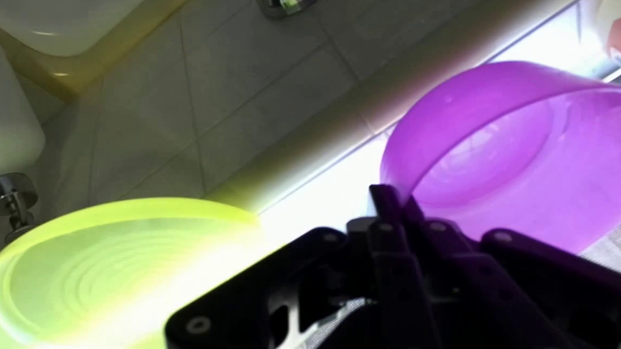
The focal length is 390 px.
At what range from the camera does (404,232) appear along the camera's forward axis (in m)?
0.13

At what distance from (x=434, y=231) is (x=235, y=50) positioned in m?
0.22

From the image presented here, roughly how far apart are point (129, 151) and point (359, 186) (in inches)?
7.22

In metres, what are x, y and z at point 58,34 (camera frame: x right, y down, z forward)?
(-0.253, -0.141, 0.399)

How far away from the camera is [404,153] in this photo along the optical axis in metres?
0.15

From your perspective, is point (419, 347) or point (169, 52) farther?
point (169, 52)

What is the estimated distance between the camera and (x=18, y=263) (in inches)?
7.81

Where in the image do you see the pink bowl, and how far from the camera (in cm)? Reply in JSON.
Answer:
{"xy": [484, 91], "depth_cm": 13.8}

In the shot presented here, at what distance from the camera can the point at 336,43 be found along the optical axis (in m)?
0.23

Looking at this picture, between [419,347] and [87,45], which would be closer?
[419,347]

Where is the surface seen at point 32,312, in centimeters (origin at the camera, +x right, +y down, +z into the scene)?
(-15.9, 8.0, 22.9)

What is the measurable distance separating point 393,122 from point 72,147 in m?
0.31

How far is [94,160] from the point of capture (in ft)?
1.08

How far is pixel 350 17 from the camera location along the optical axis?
0.24 meters

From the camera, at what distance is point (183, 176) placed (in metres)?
0.25

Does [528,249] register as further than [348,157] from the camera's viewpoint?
No

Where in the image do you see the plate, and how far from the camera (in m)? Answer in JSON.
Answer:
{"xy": [145, 208], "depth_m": 0.187}

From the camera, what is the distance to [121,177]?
0.29 metres

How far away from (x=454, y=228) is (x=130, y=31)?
1.296 ft
